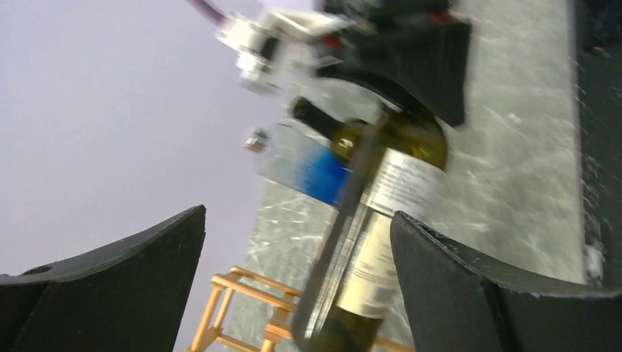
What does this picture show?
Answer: A wrist camera view shows a dark labelled bottle near a light wooden rack, with black gripper fingers in the foreground and other items behind.
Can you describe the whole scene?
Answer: Two black gripper fingers frame the bottom of a tilted view, with a dark bottle bearing pale labels between and beyond them. A light wooden rack sits at the bottom, while another bottle and a clear and blue item are farther back. Blurry black and white machinery reaches in from the top, against a plain pale grey background.
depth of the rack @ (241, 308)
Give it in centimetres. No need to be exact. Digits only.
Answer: 79
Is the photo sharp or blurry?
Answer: Much of the photo is blurry, especially the background and the machinery at the top.
